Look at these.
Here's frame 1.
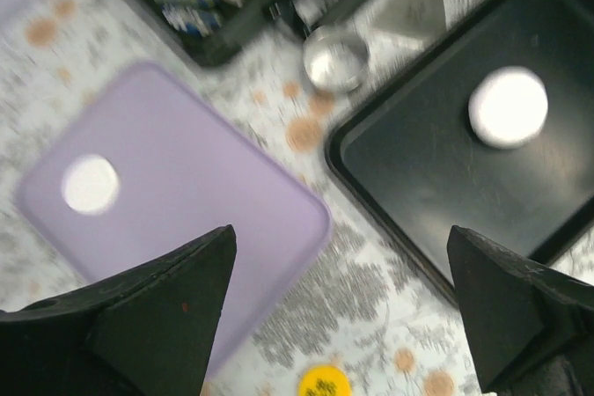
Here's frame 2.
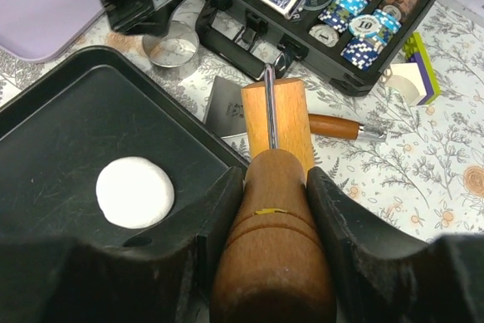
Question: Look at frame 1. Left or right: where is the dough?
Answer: right

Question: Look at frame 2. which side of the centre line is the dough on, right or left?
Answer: left

